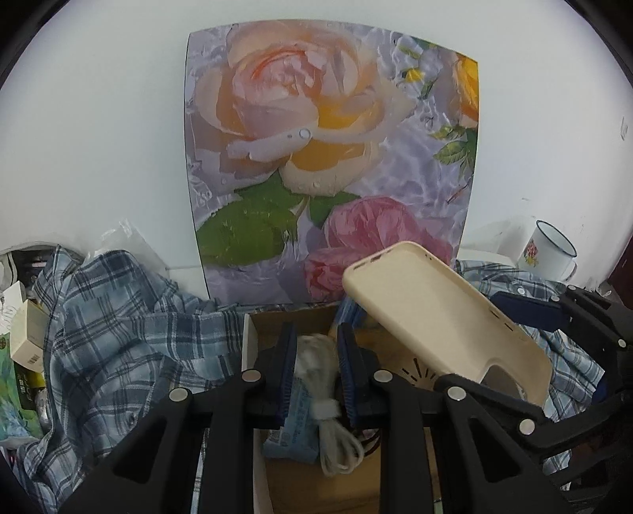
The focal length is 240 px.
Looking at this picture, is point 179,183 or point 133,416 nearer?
point 133,416

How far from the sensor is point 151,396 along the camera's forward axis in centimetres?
14.9

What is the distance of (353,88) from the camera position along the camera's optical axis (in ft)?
0.55

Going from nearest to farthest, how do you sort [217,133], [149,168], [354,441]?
1. [354,441]
2. [217,133]
3. [149,168]

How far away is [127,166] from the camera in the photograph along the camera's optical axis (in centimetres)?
19.6

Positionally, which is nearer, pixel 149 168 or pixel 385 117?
pixel 385 117

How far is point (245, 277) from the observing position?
0.24 meters

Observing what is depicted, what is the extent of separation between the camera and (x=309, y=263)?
247 millimetres

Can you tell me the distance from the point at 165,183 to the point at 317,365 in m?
0.24

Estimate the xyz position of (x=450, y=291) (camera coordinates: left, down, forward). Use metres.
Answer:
(-0.086, 0.016, 0.139)

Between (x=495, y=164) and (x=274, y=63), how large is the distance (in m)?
0.33

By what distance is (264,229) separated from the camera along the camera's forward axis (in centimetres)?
22.4

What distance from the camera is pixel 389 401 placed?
67 mm

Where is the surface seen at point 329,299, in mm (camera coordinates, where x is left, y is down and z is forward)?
(-14, 37, 271)

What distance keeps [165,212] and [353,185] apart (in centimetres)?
21.8

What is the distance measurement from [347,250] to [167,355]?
0.20 m

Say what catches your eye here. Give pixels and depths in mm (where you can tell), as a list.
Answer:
- rose-print board (328,157): 198 mm
- blue packet (294,431): 143 mm
- coiled white cable (330,414)
- blue plaid shirt (118,328): 180 mm
- open cardboard box (249,356): 177 mm
- enamel mug (547,251)

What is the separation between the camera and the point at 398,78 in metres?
0.16
